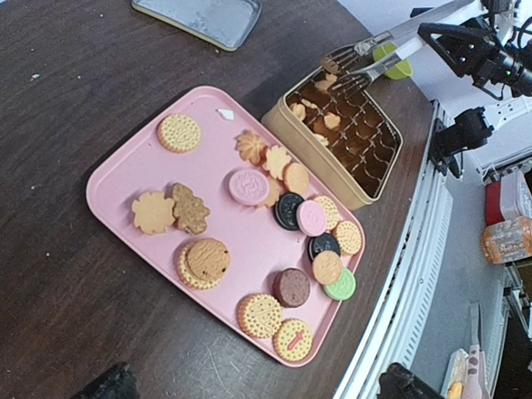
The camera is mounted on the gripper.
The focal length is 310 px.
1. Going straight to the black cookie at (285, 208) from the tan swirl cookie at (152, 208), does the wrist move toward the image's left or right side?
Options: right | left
right
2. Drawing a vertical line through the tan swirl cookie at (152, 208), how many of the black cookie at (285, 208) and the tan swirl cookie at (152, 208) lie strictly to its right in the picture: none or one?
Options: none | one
one
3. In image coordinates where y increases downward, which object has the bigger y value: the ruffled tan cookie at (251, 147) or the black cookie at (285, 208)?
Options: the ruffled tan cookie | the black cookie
the black cookie
